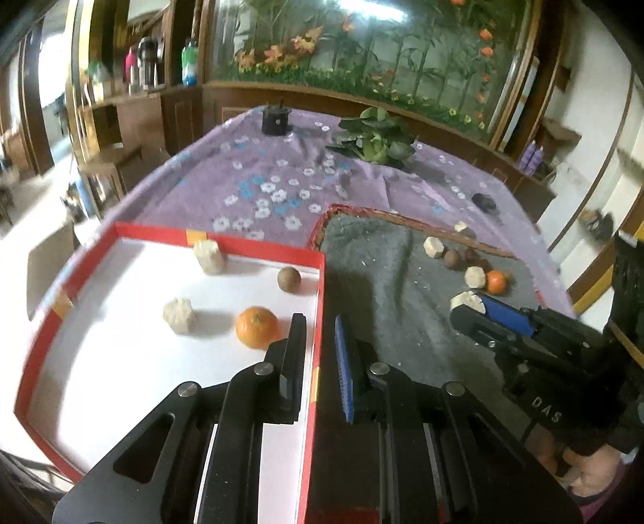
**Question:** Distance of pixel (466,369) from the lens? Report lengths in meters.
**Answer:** Roughly 0.207 meters.

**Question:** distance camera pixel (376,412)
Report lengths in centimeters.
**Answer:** Its depth is about 6.6 centimeters.

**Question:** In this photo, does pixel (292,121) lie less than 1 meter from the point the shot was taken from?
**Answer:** yes

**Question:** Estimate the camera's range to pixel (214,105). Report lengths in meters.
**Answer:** Depth: 1.148 meters.

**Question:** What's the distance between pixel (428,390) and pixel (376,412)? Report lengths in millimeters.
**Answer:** roughly 19 millimeters

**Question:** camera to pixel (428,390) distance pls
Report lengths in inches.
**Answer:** About 2.7 inches.

